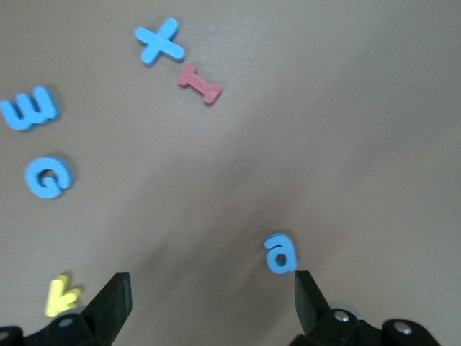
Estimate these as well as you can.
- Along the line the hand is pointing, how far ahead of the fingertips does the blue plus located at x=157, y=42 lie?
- 5.7 centimetres
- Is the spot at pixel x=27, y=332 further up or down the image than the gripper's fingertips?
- down
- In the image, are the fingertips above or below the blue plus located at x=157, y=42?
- below
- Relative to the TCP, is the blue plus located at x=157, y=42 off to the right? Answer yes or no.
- no
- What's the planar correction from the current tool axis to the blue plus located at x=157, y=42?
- left by 4.3 centimetres, up by 15.0 centimetres
